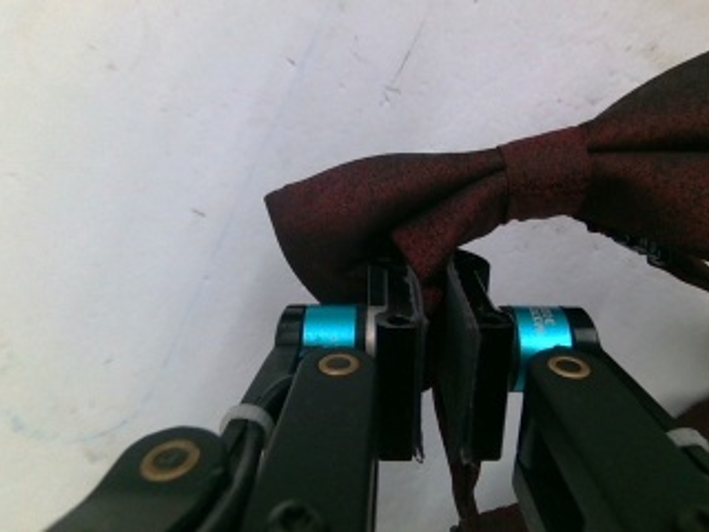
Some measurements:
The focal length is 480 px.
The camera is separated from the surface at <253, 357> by 166 mm.
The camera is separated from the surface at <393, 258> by 95 mm.
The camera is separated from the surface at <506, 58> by 169 mm.
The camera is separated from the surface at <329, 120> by 175 mm.
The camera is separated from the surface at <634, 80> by 162 mm.
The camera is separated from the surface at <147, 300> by 174 mm.
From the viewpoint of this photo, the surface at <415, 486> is 152 mm away.
